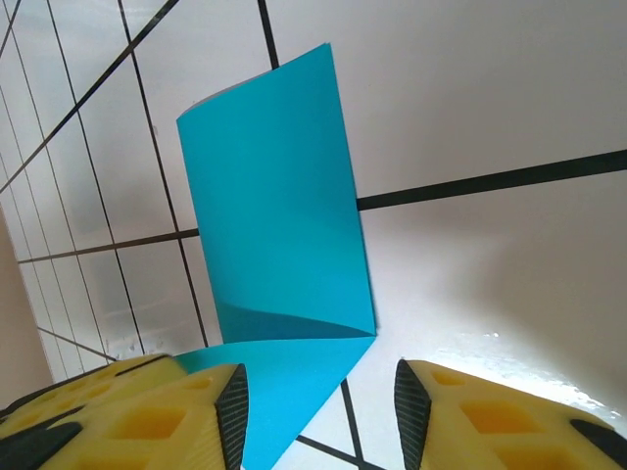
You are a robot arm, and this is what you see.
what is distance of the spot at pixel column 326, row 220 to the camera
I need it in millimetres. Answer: 134
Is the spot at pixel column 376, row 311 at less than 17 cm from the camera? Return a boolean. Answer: true
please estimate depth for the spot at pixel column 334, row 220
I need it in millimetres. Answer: 132
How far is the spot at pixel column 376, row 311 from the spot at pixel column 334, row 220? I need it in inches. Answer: 1.3
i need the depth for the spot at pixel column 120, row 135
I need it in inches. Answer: 9.1
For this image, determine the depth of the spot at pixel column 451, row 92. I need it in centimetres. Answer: 9.7
